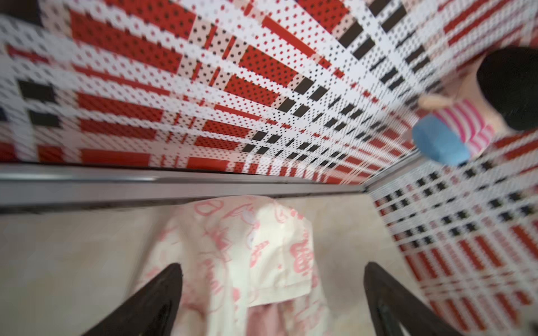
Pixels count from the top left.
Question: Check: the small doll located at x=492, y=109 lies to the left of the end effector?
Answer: nope

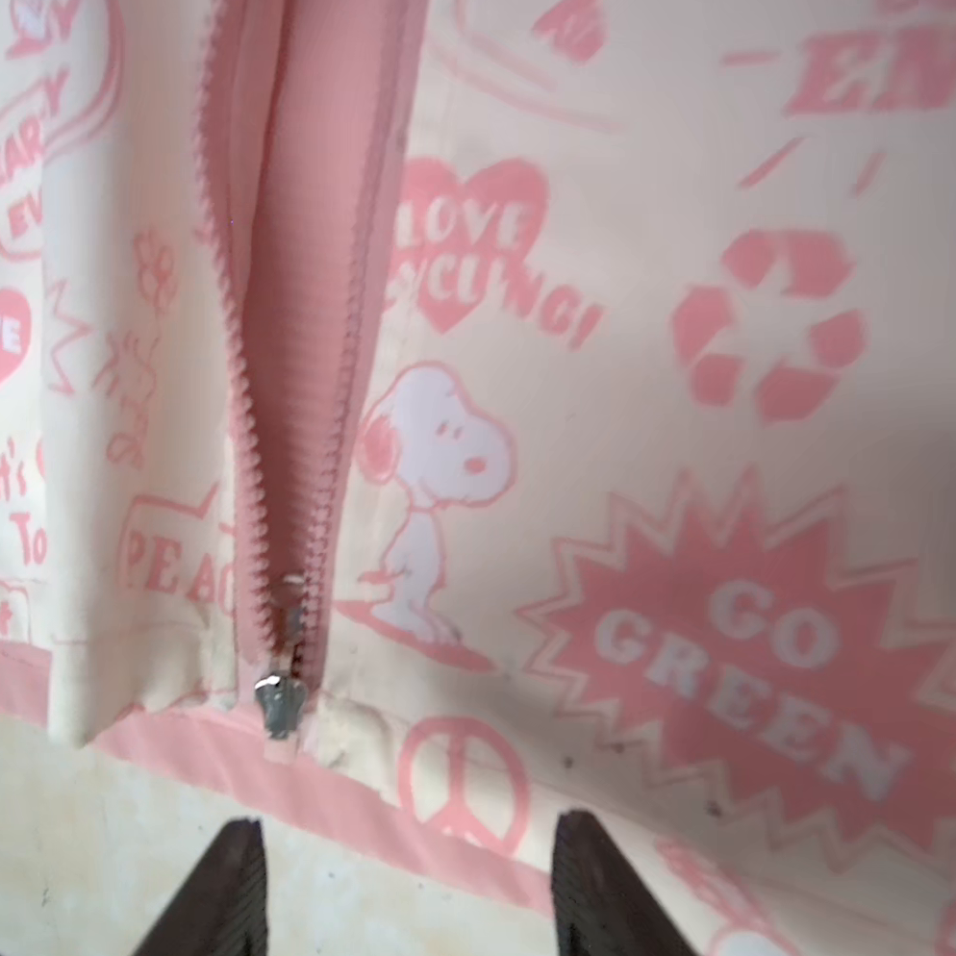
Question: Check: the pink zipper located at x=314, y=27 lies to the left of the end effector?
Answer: yep

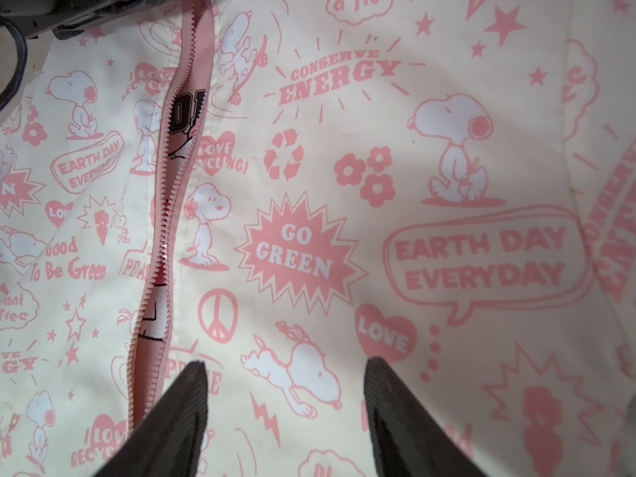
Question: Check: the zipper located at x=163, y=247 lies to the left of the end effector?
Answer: yep

